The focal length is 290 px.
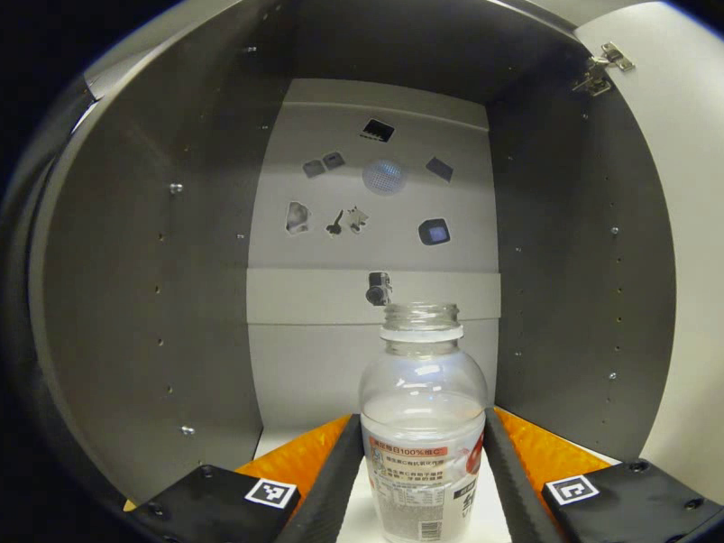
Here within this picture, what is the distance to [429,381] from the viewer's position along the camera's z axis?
0.354ft

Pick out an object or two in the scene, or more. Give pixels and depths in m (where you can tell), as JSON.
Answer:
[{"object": "cabinet shelf", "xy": [477, 526]}, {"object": "bottle", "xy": [422, 426], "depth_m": 0.099}]

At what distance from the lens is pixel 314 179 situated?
0.373m

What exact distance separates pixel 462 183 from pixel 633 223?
0.889ft

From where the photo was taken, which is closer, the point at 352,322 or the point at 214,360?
the point at 214,360

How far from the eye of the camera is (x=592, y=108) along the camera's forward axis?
0.194 metres

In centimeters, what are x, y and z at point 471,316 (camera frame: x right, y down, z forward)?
(14.2, 6.7, 35.9)

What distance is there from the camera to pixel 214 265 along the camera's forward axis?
0.238 m

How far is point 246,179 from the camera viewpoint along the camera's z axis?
0.307 metres

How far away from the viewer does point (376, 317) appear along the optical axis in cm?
34.3

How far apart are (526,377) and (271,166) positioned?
18.26 inches

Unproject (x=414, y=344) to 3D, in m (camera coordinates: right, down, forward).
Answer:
(0.021, 0.034, 0.114)

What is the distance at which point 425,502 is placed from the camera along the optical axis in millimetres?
92

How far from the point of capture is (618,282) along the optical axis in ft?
0.606

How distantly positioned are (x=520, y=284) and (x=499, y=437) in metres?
0.285

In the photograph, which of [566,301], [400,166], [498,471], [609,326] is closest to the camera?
[498,471]

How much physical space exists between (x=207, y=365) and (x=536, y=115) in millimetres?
505

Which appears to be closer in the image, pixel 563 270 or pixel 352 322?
pixel 563 270
